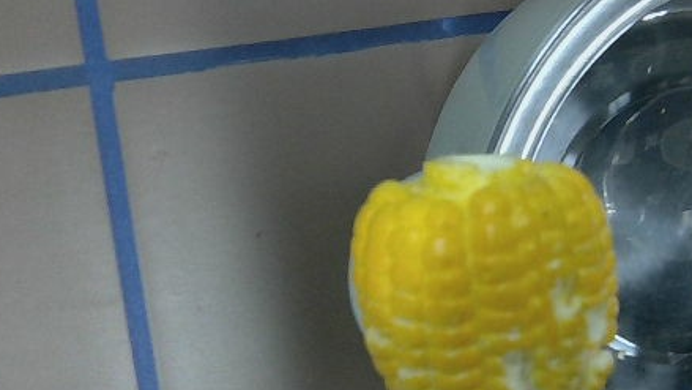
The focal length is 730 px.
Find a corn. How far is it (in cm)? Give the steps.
Pixel: (484, 264)
Edge pixels: (372, 356), (609, 356)
Span in pixels = 609 - 372 = 237 px
Actual span ≈ 4.3 cm
Depth = focal length * actual span / span in pixels = 730 * 4.3 / 237 = 13.2 cm
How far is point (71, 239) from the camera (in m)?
0.339
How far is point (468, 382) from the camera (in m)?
0.126
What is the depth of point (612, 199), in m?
0.334
